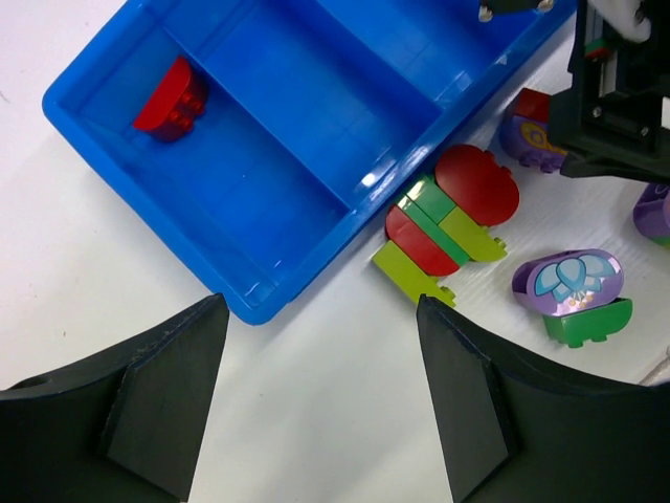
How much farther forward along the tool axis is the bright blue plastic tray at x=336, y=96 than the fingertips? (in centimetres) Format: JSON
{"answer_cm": 21}

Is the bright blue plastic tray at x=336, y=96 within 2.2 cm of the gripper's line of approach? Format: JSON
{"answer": false}

